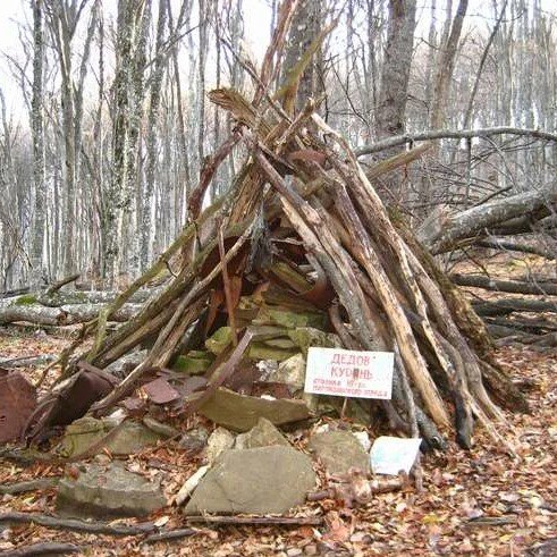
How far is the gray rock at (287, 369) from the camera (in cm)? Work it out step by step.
Endpoints: (296, 354), (296, 390)
Actual size ≈ 21.9 cm
Size in pixels = 390 - 354 = 36 px
Focal length ≈ 630 px
Distance from the camera = focal length · actual size / size in pixels = 630 · 21.9 / 36 = 383.2 cm
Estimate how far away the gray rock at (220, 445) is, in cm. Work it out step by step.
Endpoints: (204, 460), (235, 435)
Actual size ≈ 22.1 cm
Size in pixels = √((235 - 204)² + (460 - 435)²) = 40 px
Distance from the camera = focal length · actual size / size in pixels = 630 · 22.1 / 40 = 348.1 cm
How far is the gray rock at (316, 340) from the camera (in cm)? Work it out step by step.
Endpoints: (294, 344), (337, 336)
Actual size ≈ 27.2 cm
Size in pixels = √((337 - 294)² + (344 - 336)²) = 44 px
Distance from the camera = focal length · actual size / size in pixels = 630 · 27.2 / 44 = 389.5 cm
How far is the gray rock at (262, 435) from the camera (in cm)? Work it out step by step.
Endpoints: (234, 447), (289, 442)
Actual size ≈ 30.2 cm
Size in pixels = √((289 - 234)² + (447 - 442)²) = 55 px
Distance from the camera = focal length · actual size / size in pixels = 630 · 30.2 / 55 = 345.9 cm
